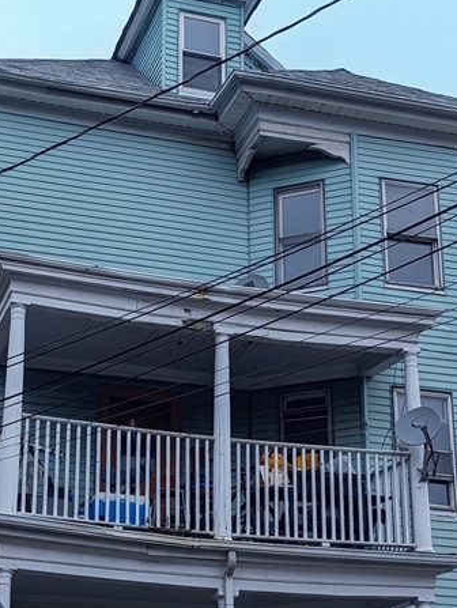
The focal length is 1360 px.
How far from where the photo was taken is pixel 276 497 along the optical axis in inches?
597

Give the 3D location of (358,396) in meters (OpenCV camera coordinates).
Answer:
(1.66, 1.19, 17.43)

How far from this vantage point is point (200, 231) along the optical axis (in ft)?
61.3

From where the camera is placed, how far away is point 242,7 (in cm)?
2165

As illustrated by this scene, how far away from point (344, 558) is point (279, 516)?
0.92 m

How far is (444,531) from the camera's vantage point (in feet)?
56.4

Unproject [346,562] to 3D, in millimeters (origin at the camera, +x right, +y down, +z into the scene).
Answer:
(1296, 2847, 14959)

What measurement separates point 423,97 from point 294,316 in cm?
596

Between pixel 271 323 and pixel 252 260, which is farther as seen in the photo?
pixel 252 260

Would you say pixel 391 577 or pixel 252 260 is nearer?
pixel 391 577

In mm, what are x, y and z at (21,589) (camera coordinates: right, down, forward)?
(-2326, 3202, 15184)

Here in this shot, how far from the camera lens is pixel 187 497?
580 inches

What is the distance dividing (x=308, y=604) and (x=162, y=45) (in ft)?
30.1

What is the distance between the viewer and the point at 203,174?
751 inches

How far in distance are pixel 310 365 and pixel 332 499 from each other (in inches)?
92.3

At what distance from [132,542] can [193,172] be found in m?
6.49

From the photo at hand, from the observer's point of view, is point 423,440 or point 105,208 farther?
point 105,208

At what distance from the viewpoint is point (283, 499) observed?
15.5 m

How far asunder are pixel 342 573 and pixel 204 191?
624 centimetres

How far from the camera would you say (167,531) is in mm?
14639

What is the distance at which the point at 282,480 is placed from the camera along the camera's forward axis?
15.7m
